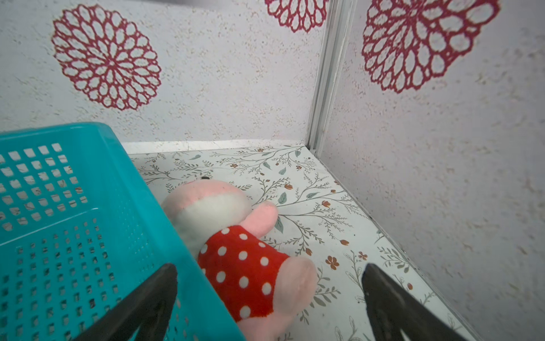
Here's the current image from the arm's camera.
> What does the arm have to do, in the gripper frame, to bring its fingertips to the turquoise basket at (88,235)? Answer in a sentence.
Go 0.222 m left, 0.088 m down and 0.113 m forward.
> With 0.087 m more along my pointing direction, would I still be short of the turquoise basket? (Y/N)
Y
